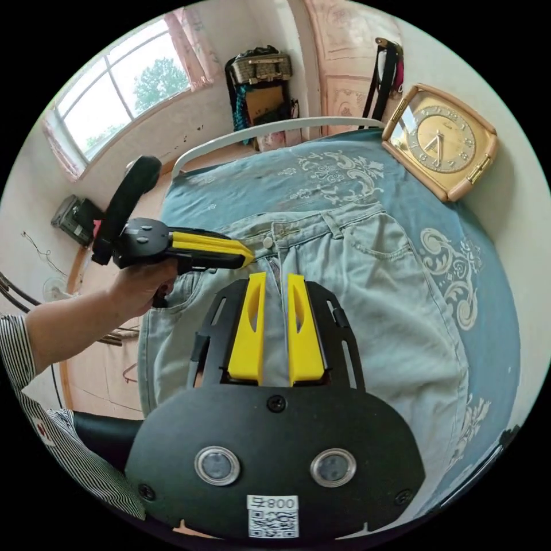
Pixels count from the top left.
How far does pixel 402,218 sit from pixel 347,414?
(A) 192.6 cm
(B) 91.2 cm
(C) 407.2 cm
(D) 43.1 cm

D

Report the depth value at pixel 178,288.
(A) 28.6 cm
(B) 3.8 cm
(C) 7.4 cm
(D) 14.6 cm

A

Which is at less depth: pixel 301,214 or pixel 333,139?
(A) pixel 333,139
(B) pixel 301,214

B

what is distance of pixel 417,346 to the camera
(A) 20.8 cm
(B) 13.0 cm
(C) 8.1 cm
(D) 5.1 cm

A

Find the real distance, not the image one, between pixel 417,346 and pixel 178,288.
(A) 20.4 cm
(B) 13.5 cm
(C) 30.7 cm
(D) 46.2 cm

D

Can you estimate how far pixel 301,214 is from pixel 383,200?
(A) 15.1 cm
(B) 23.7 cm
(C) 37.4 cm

B

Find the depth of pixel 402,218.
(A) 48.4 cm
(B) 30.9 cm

B

